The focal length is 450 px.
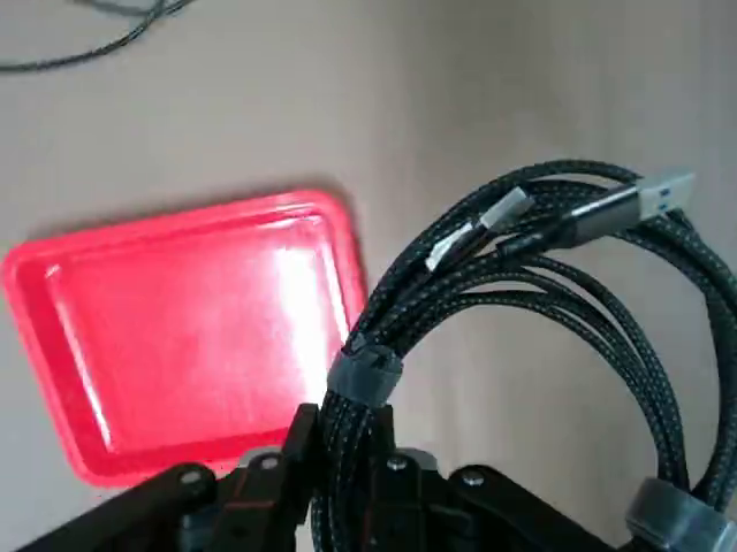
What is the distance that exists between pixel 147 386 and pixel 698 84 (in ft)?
1.955

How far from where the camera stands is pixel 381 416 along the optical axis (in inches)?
5.32

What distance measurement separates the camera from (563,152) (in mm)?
404

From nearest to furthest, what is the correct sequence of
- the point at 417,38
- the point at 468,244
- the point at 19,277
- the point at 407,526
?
the point at 407,526
the point at 468,244
the point at 417,38
the point at 19,277

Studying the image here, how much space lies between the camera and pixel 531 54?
0.386 m

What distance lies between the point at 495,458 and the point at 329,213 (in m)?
0.313

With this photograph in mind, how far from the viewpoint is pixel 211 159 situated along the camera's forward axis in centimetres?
40.9

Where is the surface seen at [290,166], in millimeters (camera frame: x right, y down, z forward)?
(-73, -107, 410)

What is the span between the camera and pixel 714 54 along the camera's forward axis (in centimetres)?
38.5

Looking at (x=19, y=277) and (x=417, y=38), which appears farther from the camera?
(x=19, y=277)

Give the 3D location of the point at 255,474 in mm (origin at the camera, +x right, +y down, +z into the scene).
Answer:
(-27, 45, 103)

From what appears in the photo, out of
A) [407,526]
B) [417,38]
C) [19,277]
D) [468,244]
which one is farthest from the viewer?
[19,277]

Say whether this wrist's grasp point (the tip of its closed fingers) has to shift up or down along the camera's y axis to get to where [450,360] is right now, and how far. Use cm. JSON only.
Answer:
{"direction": "down", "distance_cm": 2.8}

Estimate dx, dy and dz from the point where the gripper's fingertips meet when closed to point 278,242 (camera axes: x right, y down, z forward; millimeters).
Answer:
(-79, -89, 268)

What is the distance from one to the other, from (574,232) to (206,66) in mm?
381

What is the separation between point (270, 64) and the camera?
39.1cm

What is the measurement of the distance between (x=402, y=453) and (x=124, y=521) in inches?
2.42

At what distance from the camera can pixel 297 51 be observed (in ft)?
1.274

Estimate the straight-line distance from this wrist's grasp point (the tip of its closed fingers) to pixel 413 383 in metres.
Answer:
0.310

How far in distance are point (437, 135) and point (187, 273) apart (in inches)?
10.63

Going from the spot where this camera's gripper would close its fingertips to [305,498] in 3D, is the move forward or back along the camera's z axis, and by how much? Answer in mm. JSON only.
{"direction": "back", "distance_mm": 32}

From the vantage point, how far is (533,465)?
477 millimetres

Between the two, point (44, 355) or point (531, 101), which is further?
point (44, 355)

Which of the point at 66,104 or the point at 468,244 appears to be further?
the point at 66,104

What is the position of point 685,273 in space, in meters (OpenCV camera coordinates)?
(0.098, -0.003, 0.138)

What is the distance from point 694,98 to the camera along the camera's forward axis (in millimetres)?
393

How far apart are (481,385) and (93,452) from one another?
40.7cm
